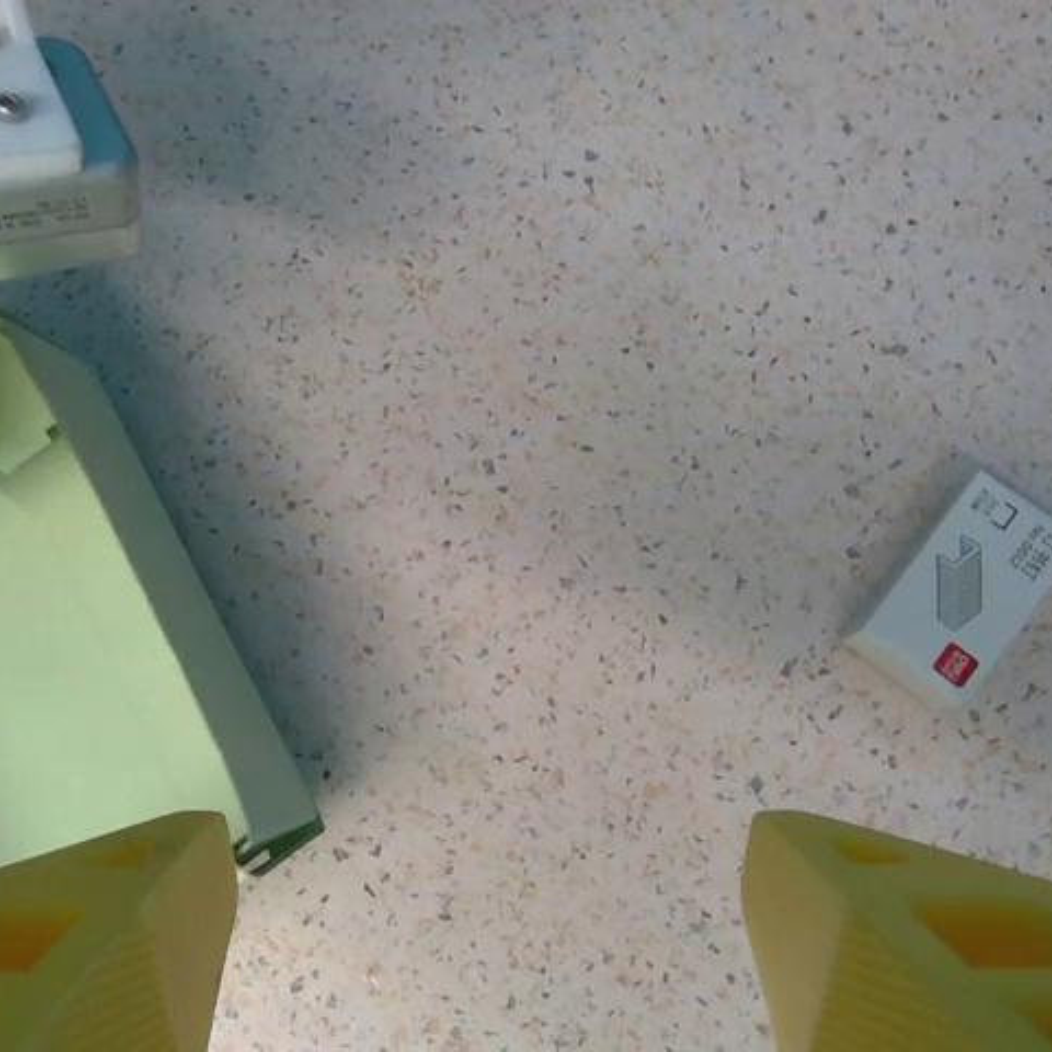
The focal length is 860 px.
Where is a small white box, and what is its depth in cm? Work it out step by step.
Position in the image: (965, 592)
Edges: (900, 682), (1028, 501)
Apparent span = sqrt((1028 - 900)^2 + (682 - 501)^2) = 222 px
True span ≈ 5.6 cm
Depth = focal length * true span / apparent span = 860 * 5.6 / 222 = 21.7 cm
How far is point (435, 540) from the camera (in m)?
0.245
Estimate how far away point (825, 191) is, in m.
0.257
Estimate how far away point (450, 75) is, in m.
0.279
